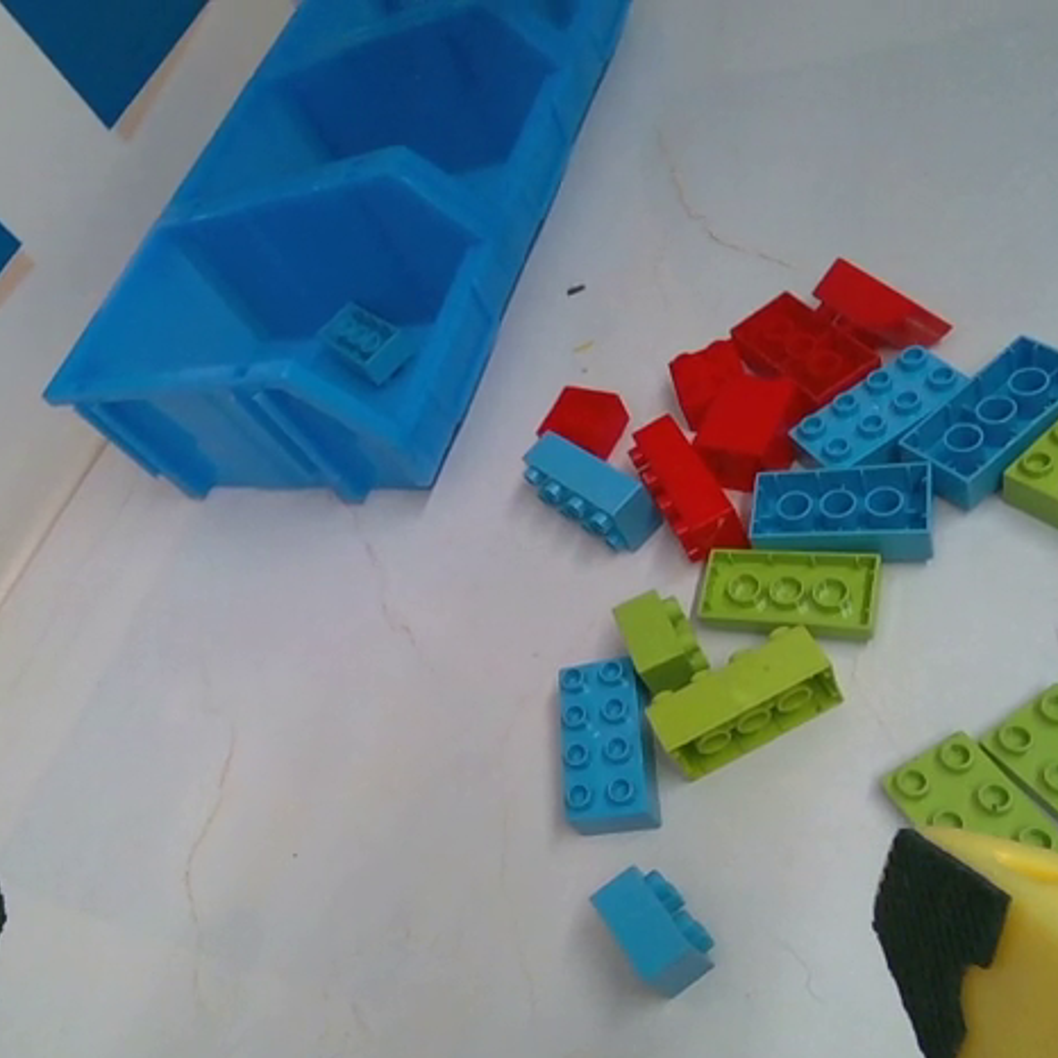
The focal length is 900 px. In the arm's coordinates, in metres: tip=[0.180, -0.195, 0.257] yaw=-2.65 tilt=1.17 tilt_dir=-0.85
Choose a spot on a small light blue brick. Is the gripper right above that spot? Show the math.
Small light blue brick: at (861, 425)
Going straight down, the gripper lands: below the image
Offset right in the image ≈ 0.079 m
Offset up in the image ≈ 0.226 m
Image right, in the arm's axes = (cos(yaw), sin(yaw)) = (cos(-2.65), sin(-2.65)) = (-0.882, -0.472)
Image up, in the arm's axes = (-sin(yaw), cos(yaw)) = (0.472, -0.882)
Move = offset right × image right + offset up × image up = 0.079 × (-0.882, -0.472) + 0.226 × (0.472, -0.882) = (0.037, -0.237) m
Target = tip + move = (0.180, -0.195) + (0.037, -0.237) = (0.217, -0.432) m
Length of the move = √(0.037² + (-0.237)²) = 0.240 m
Lined up (within 0.02 m)? 0.240 ≥ 0.02, so no
